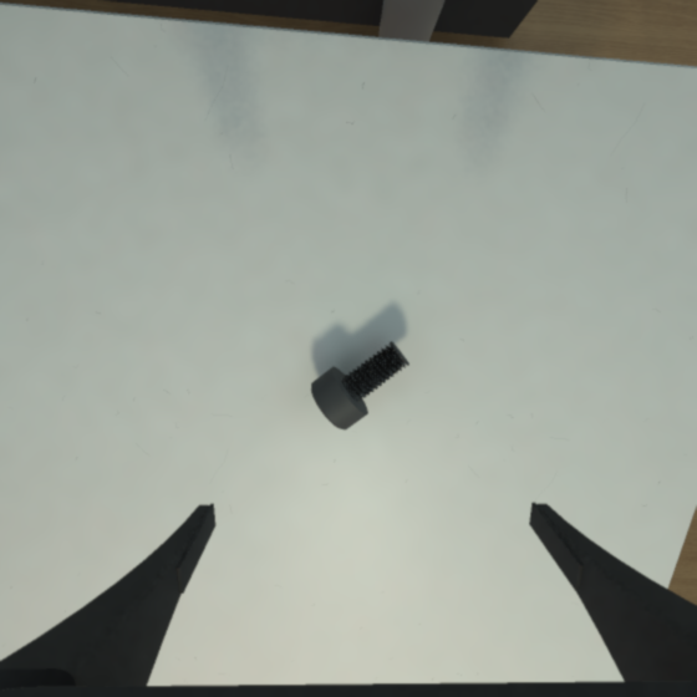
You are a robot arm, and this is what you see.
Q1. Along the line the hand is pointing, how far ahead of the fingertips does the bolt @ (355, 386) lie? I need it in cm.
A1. roughly 11.2 cm

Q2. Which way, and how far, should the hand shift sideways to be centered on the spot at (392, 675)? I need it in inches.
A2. right 1.2 in

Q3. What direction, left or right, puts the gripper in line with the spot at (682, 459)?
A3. right

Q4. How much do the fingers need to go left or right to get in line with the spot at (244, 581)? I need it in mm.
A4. left 90 mm

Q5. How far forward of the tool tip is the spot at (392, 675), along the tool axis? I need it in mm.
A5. roughly 145 mm

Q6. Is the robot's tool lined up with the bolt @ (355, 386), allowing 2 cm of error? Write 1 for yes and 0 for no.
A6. 1

